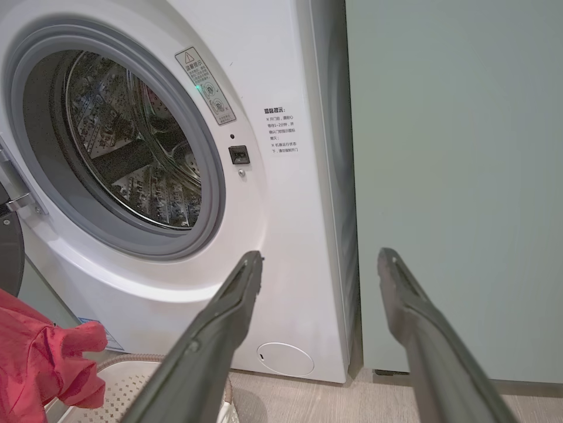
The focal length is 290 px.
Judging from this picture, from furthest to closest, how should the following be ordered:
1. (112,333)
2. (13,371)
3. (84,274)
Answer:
(112,333) → (84,274) → (13,371)

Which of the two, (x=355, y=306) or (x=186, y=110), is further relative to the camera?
(x=355, y=306)

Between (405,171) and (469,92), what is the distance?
0.093m

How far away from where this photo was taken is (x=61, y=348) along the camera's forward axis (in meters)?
0.306

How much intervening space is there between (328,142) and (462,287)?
26.0 centimetres

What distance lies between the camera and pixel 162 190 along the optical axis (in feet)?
2.535

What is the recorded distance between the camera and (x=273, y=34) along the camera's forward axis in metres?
0.261

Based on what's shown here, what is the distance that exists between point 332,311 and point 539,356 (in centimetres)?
32.3

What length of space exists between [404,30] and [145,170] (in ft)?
2.236

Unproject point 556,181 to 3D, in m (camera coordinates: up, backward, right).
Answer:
(0.030, -0.255, 0.279)

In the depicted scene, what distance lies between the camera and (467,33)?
0.220 m

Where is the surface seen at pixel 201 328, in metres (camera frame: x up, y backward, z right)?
(-0.029, -0.074, -0.020)

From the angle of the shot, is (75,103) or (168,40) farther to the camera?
(75,103)

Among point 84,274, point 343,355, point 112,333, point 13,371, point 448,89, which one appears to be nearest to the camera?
point 448,89

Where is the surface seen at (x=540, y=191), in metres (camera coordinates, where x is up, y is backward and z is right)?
(0.020, -0.264, 0.269)

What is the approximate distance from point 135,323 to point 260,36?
600 millimetres

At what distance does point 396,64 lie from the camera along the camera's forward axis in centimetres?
24.7

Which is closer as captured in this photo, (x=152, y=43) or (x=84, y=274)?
(x=152, y=43)

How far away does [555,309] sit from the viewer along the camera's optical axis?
32.9 cm

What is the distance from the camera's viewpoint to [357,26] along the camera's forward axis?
9.53 inches

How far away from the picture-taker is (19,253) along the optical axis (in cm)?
51.2

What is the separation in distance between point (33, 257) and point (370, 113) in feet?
2.240

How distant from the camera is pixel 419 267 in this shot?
353mm
